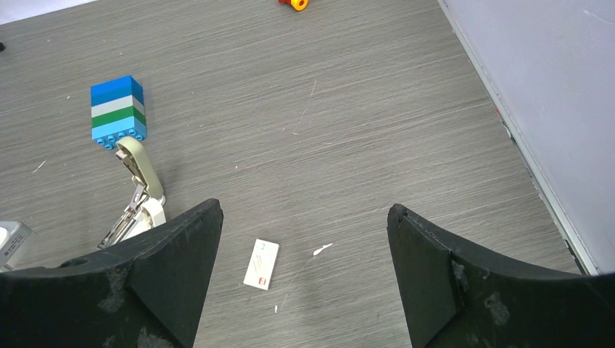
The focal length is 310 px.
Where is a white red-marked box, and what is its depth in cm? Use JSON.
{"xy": [262, 264], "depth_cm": 37.5}
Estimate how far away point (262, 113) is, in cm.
46.7
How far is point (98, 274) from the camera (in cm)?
6.4
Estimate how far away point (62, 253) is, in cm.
42.0
